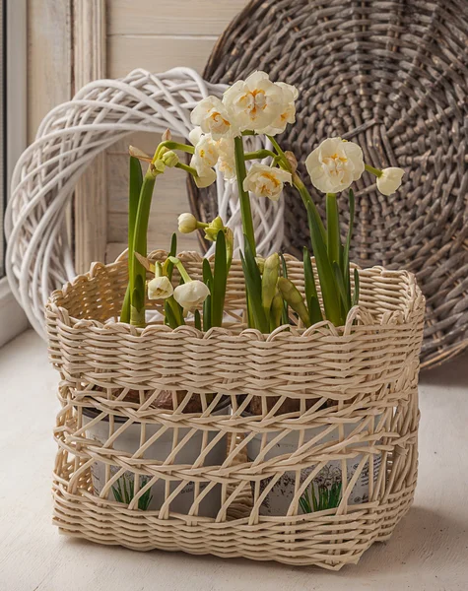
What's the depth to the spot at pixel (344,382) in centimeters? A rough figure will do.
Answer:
91 centimetres
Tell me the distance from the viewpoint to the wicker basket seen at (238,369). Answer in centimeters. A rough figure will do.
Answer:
91 centimetres
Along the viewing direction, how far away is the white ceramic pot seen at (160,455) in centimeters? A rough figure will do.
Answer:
95 centimetres
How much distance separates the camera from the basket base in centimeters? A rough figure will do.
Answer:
95 centimetres
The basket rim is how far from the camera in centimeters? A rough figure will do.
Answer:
91 centimetres
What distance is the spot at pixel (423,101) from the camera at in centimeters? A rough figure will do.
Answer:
137 centimetres
